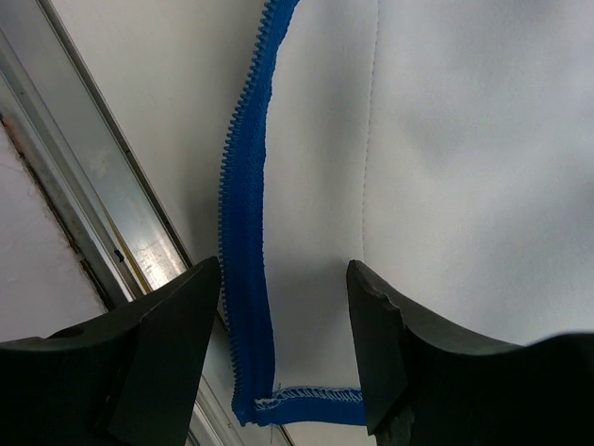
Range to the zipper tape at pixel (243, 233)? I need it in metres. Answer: 0.155 metres
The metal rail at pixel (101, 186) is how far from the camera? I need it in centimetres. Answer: 16.1 centimetres
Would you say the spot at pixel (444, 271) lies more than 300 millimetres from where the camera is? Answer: No
